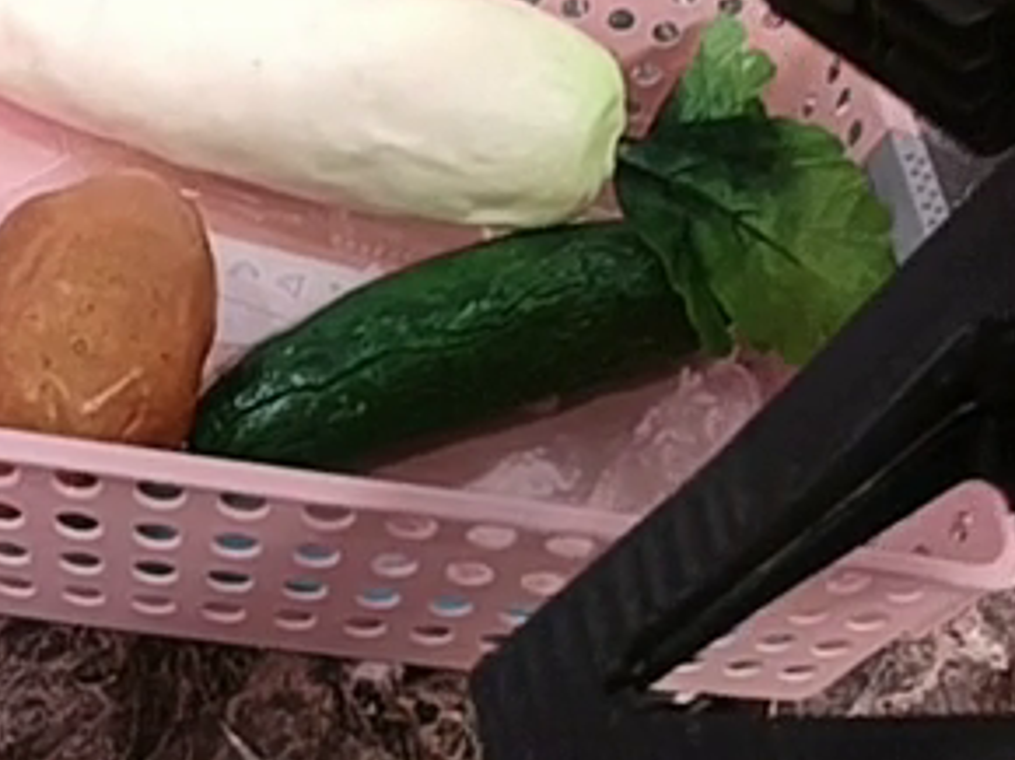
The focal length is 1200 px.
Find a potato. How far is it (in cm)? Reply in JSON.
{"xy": [75, 337], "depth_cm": 21.7}
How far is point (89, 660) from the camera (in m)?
0.25
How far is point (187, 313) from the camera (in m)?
0.23
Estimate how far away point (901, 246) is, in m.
0.30
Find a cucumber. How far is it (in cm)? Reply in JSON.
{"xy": [488, 330], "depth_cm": 28.2}
